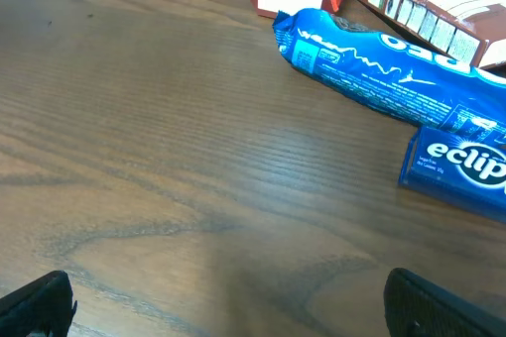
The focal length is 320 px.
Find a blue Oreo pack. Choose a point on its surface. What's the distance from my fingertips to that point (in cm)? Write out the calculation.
Where the fingertips would meet: pixel (222, 295), depth ≈ 9.5 cm
Blue Oreo pack: pixel (412, 83), depth ≈ 19.9 cm
Ahead = object depth - fingertip depth = 19.9 - 9.5 = 10.4 cm
Right of the fingertips ≈ 11.8 cm
Down from the fingertips ≈ -9.3 cm
Total distance = √(ahead² + right² + down²) = √(10.4² + 11.8² + (-9.3)²) = 18.3 cm
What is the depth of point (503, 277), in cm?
17.3
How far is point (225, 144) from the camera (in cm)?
22.4
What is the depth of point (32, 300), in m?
0.077
